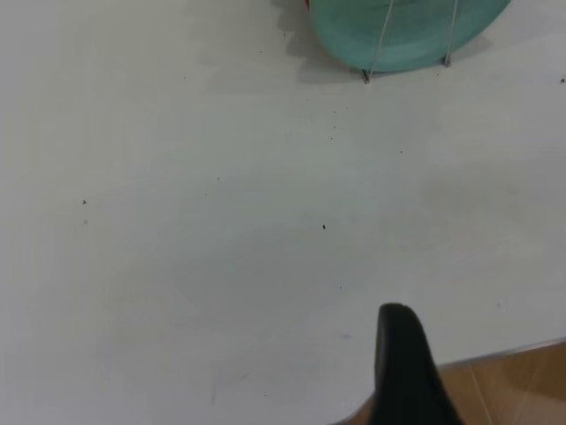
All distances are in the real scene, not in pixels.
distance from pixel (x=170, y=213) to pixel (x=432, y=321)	257mm
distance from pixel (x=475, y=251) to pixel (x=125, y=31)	437mm
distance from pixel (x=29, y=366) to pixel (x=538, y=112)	527mm
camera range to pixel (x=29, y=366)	450mm
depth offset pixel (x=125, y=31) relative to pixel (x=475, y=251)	112mm
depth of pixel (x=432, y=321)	460mm
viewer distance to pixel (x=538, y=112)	552mm
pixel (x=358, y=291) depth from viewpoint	475mm
